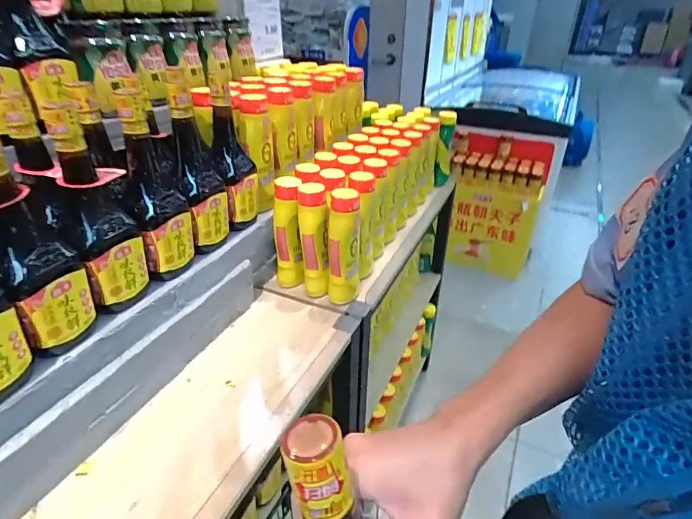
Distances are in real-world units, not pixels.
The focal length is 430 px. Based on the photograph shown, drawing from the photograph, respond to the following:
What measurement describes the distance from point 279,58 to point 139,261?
81.2 centimetres

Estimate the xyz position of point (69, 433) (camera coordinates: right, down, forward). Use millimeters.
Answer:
(-340, 213, 529)

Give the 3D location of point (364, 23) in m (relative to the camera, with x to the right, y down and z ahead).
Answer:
(0.108, -1.404, 2.497)

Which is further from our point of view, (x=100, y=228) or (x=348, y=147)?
(x=348, y=147)

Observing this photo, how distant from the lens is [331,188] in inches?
31.66

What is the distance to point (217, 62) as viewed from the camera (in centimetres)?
89.9

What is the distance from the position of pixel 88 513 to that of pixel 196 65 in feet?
2.534

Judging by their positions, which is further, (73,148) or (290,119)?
(290,119)

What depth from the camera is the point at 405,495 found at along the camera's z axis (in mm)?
286

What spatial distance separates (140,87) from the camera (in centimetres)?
64.3

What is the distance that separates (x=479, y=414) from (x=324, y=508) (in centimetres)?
14.8

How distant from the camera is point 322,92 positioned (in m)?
0.951

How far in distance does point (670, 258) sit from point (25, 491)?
2.170 ft

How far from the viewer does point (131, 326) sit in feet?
1.922

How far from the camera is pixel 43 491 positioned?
0.511 metres

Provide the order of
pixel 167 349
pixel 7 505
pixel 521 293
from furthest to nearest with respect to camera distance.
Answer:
1. pixel 521 293
2. pixel 167 349
3. pixel 7 505

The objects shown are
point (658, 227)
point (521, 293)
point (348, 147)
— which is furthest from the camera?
point (521, 293)

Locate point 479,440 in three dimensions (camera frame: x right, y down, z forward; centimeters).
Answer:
(9.6, 13.0, 31.3)

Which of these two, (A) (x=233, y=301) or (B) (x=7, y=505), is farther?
(A) (x=233, y=301)

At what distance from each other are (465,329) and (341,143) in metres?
1.442

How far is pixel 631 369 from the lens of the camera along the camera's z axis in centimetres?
27.7

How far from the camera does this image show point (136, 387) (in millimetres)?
614

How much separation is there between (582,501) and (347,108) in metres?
1.002
